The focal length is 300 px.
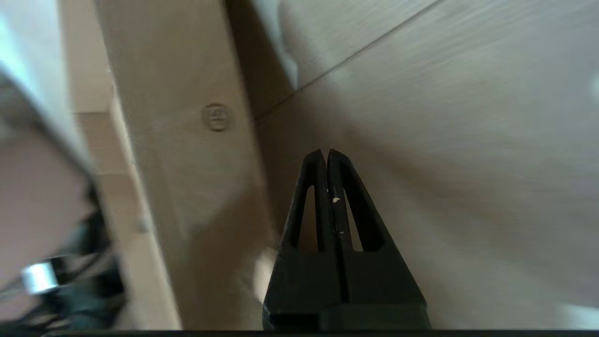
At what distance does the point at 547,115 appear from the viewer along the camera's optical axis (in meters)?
0.080

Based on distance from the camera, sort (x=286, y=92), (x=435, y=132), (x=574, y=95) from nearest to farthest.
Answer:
(x=574, y=95) → (x=435, y=132) → (x=286, y=92)

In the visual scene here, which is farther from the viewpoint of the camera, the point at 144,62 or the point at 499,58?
the point at 144,62

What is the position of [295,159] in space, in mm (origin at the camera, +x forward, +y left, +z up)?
(178, 3, 6)

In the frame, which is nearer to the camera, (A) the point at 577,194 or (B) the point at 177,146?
(A) the point at 577,194

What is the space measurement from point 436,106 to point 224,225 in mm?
94

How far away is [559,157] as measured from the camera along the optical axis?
83mm

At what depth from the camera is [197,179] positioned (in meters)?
0.125

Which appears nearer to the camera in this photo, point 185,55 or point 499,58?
point 499,58

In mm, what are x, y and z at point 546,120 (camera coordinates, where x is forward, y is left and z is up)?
(81, -67, 13)

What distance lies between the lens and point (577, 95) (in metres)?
0.074

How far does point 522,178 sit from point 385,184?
0.054 m

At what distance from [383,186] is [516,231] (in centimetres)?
5.2

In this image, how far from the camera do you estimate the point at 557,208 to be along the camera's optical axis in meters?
0.090

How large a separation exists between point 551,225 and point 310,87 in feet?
0.345

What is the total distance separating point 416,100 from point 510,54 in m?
0.031

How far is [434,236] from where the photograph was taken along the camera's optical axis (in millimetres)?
130

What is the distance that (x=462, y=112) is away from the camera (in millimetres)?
97

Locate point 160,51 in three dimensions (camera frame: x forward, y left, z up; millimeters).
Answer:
(119, 56, 47)

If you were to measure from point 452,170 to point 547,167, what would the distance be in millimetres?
28

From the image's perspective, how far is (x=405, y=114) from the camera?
11.2cm

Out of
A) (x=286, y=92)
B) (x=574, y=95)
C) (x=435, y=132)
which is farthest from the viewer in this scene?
(x=286, y=92)

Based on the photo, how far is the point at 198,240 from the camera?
0.125m
